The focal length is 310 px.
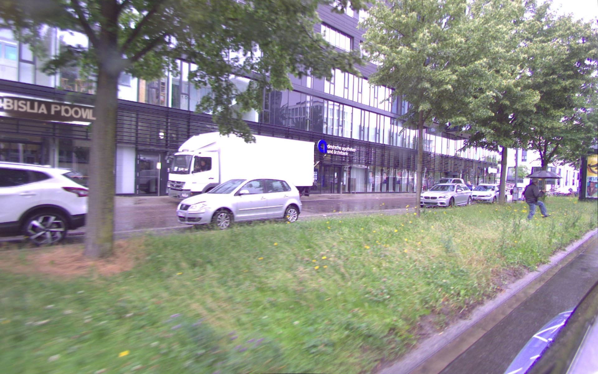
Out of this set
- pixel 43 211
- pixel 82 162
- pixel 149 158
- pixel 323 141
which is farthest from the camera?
pixel 323 141

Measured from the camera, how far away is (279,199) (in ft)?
31.0

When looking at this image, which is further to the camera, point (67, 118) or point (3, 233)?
point (67, 118)

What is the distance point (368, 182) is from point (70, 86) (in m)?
28.8

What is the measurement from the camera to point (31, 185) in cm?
594

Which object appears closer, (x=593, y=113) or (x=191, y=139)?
(x=191, y=139)

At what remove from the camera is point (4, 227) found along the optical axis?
18.3ft

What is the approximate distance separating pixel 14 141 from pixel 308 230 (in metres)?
14.8

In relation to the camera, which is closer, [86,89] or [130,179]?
[86,89]

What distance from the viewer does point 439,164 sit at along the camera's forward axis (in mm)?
39584

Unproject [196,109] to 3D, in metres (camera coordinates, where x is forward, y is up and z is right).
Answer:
(6.79, 1.55, -2.18)

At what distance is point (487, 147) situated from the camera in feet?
49.4

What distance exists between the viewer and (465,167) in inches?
1815

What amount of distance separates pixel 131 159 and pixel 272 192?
36.1 feet

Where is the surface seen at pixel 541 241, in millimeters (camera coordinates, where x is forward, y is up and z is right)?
(6735, -1214, 5374)

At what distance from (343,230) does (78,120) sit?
14.1 meters

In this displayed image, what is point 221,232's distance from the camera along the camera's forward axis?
23.0ft

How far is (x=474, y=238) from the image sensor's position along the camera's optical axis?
645 cm

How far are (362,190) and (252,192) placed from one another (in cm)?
2255

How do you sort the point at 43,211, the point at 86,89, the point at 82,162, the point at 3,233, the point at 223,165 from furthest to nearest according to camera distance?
the point at 82,162
the point at 223,165
the point at 43,211
the point at 3,233
the point at 86,89

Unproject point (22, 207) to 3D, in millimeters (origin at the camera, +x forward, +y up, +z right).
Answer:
(5761, -434, -5068)

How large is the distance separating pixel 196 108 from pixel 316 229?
3882 millimetres

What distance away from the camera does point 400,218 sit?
10396 mm
